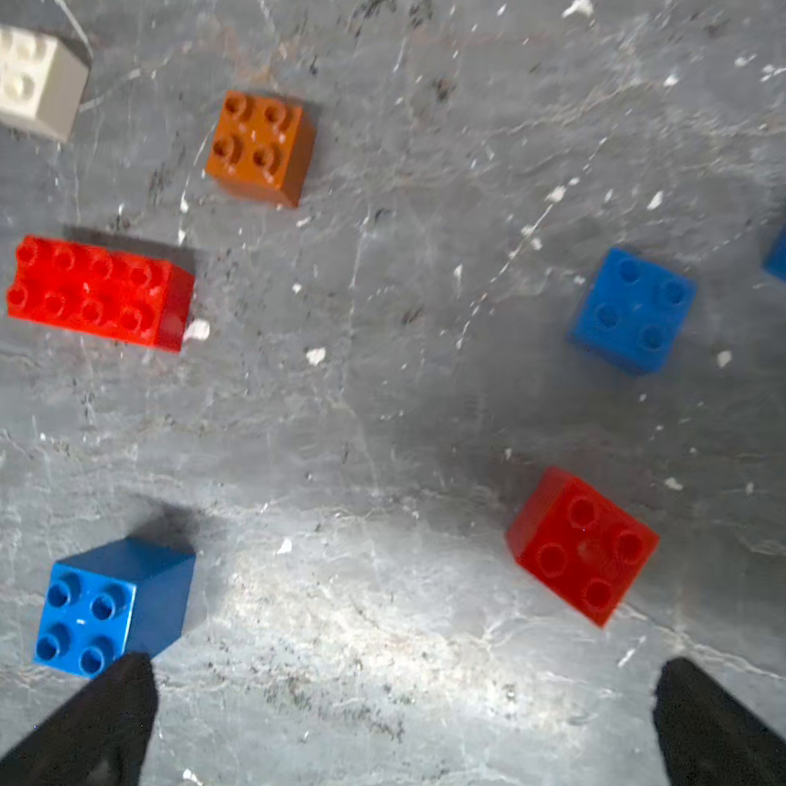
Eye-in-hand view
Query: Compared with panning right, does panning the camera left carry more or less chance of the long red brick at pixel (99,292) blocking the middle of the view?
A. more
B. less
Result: A
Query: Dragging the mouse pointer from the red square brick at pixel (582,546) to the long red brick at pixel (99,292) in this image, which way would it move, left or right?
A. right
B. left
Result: B
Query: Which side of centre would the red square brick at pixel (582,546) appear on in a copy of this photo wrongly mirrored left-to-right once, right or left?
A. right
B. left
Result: B
